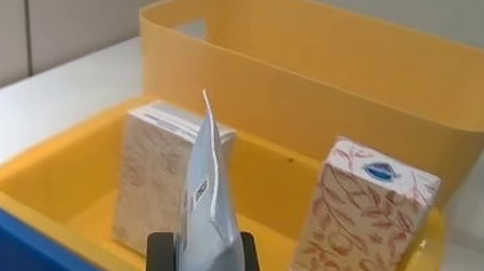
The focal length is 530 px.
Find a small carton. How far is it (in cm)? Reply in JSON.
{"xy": [373, 200], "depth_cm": 30.3}
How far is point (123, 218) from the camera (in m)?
0.371
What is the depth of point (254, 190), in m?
0.406
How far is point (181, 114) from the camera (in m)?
0.335
